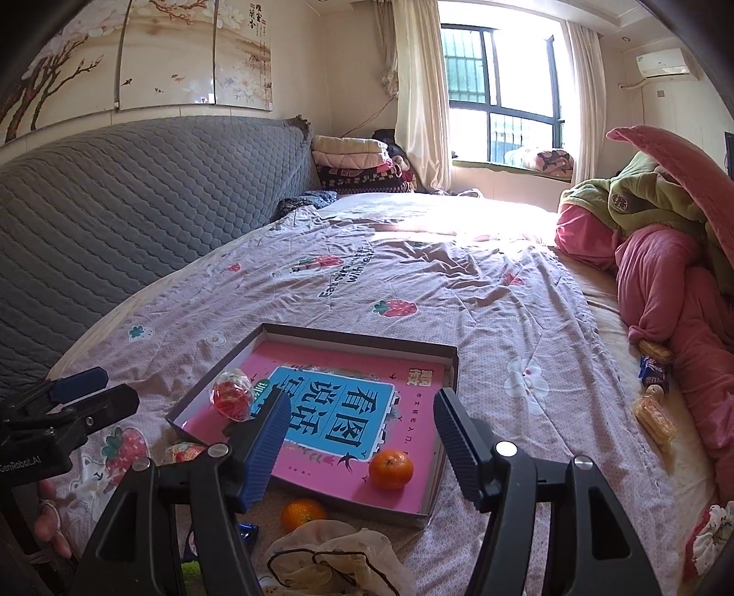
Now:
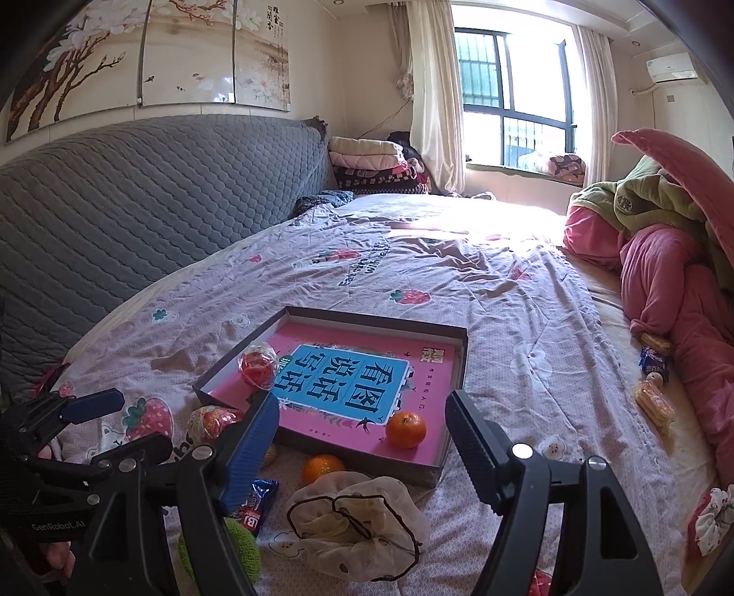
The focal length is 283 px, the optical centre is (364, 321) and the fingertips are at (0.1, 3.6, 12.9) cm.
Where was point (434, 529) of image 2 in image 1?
[423, 574]
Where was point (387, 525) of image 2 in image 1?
[371, 581]
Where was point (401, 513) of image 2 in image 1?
[384, 570]
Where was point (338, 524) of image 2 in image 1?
[321, 575]
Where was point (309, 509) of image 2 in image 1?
[290, 559]
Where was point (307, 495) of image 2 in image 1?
[287, 545]
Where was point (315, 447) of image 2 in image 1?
[295, 489]
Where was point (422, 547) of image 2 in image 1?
out of view
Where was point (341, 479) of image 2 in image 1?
[321, 529]
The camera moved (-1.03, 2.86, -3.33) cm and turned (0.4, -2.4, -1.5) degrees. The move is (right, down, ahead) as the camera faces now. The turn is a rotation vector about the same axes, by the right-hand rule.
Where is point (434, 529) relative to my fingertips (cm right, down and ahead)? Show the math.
In image 1: (423, 574)
Lens distortion: too large to triangulate
Depth by eye: about 17.7 cm
Right of the camera: about 5.7 cm
Down from the camera: about 16.8 cm
Offset = (right, down, depth) - fingertips = (5.7, 16.8, 17.7) - (0.1, 3.6, 12.9) = (5.6, 13.2, 4.8) cm
Between the fingers? no
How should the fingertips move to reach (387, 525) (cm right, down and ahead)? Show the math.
In image 1: (371, 581)
Lens distortion: too large to triangulate
Depth by eye: about 15.1 cm
Right of the camera: about 1.5 cm
Down from the camera: about 13.6 cm
Offset = (right, down, depth) - fingertips = (1.5, 13.6, 15.1) - (0.1, 3.6, 12.9) = (1.4, 10.0, 2.2) cm
Between the fingers? no
